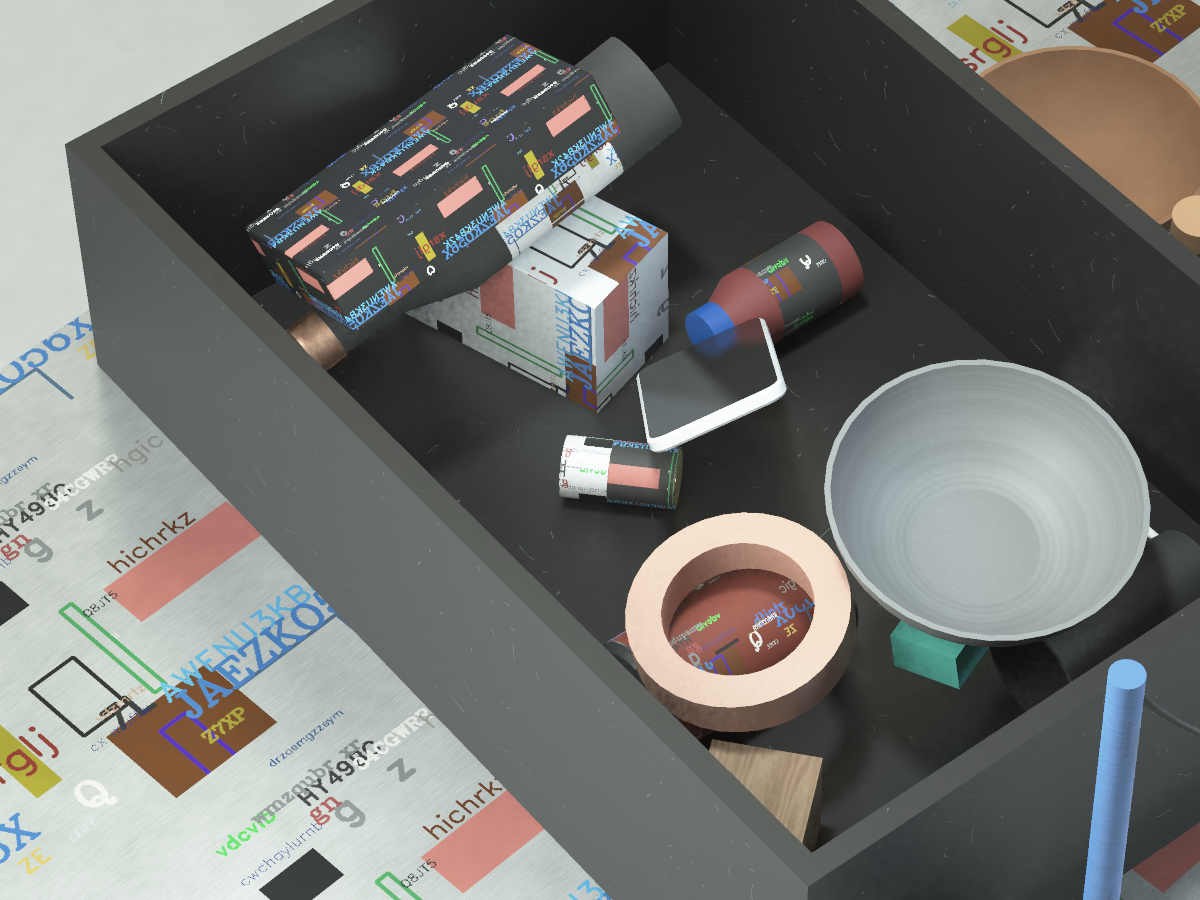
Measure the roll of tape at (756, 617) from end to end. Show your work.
Actual span ≈ 11.0 cm
Edge pixels: (631, 649), (850, 595)
Apparent span = √((850 - 631)² + (649 - 595)²) = 226 px
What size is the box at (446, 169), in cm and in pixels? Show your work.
Actual span ≈ 18.7 cm
Edge pixels: (288, 288), (580, 69)
Apparent span = √((580 - 288)² + (288 - 69)²) = 365 px
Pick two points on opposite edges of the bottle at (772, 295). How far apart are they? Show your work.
Actual span ≈ 10.1 cm
Edge pixels: (693, 343), (852, 248)
Apparent span = √((852 - 693)² + (343 - 248)²) = 185 px
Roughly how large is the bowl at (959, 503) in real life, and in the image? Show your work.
Actual span ≈ 15.8 cm
Edge pixels: (826, 503), (1149, 503)
Apparent span = 1149 - 826 = 323 px
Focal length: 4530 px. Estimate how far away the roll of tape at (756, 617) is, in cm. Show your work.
Distance from the camera = focal length × actual span / apparent span = 4530 × 11.0 / 226 = 220.5 cm
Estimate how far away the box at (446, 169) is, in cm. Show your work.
Distance from the camera = focal length × actual span / apparent span = 4530 × 18.7 / 365 = 232.1 cm
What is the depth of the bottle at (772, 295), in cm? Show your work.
Distance from the camera = focal length × actual span / apparent span = 4530 × 10.1 / 185 = 247.3 cm
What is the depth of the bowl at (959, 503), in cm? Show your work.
Distance from the camera = focal length × actual span / apparent span = 4530 × 15.8 / 323 = 221.6 cm
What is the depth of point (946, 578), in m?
2.241
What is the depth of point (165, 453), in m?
2.424
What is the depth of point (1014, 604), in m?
2.235
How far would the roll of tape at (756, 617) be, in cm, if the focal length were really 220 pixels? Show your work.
Distance from the camera = focal length × actual span / apparent span = 220 × 11.0 / 226 = 10.7 cm
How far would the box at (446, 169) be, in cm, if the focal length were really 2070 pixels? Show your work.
Distance from the camera = focal length × actual span / apparent span = 2070 × 18.7 / 365 = 106.1 cm
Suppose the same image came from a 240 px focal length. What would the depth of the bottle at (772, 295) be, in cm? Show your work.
Distance from the camera = focal length × actual span / apparent span = 240 × 10.1 / 185 = 13.1 cm
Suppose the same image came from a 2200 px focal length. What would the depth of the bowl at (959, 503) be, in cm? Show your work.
Distance from the camera = focal length × actual span / apparent span = 2200 × 15.8 / 323 = 107.6 cm
